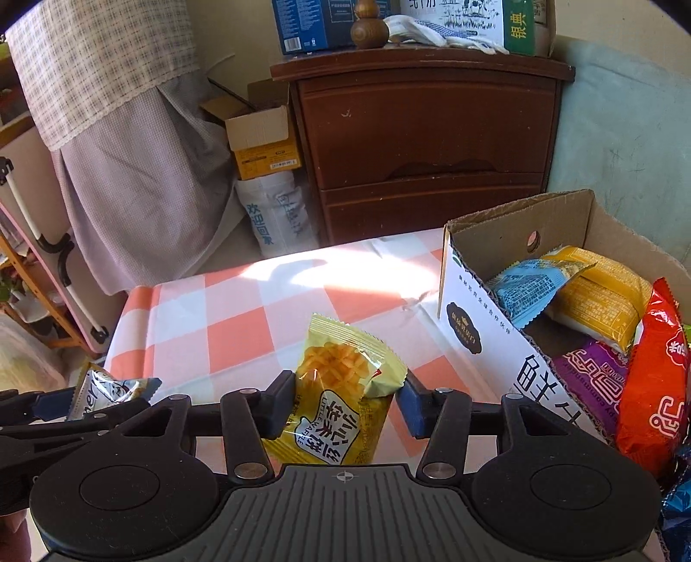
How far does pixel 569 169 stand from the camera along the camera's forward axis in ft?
1.434

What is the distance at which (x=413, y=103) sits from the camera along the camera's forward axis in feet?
1.330

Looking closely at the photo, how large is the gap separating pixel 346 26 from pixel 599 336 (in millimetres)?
631

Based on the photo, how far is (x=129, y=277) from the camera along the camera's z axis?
1.731 feet

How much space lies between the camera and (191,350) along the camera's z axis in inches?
9.81

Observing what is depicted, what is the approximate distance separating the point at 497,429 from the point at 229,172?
66.7 centimetres

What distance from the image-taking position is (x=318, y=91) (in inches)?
15.20

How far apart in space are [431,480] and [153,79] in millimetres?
623

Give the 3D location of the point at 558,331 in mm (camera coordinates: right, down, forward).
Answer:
(151, 23, 194)

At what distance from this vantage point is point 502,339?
163 millimetres

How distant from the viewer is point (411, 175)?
50.2 centimetres

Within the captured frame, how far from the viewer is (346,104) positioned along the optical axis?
404 millimetres

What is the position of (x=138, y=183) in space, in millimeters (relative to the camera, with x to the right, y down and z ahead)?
(-370, -207, 462)

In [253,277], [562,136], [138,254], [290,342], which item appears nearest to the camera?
[290,342]

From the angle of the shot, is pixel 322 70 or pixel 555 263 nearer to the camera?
pixel 555 263

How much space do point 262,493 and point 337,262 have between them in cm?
26.7

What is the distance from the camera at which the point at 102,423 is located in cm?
11.3

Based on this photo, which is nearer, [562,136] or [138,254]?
[562,136]

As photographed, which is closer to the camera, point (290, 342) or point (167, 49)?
point (290, 342)

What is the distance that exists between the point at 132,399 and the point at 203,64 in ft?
2.804

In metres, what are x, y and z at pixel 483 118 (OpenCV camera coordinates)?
(0.217, -0.287, 0.421)

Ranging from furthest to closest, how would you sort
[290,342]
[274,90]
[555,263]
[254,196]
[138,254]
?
[274,90] → [254,196] → [138,254] → [290,342] → [555,263]

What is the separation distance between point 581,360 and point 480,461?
0.274ft
